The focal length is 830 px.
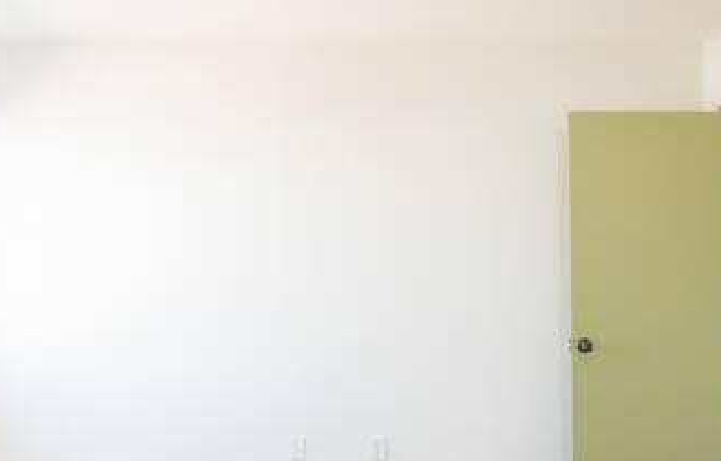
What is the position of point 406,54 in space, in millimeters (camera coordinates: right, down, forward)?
(241, -910, 4331)

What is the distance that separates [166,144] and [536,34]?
1.96 m

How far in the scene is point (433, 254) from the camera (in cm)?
428

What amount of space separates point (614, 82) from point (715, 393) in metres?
1.66

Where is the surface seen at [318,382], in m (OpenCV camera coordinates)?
(-0.22, 0.79, 4.25)

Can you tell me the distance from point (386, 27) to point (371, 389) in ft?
5.97

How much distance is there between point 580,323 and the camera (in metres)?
4.06

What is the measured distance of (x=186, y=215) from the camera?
4.28 meters

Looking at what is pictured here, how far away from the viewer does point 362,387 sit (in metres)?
4.25

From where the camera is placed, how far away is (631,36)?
4216 mm

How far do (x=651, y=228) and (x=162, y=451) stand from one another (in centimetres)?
273

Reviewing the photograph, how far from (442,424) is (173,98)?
219 centimetres

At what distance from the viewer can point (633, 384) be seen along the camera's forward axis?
4049mm

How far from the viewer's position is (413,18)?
12.9ft

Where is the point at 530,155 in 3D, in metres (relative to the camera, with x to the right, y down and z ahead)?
(0.88, -0.39, 4.30)

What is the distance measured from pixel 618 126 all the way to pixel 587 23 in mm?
527

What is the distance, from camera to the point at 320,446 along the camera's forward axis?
13.9ft

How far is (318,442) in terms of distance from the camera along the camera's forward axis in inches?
167
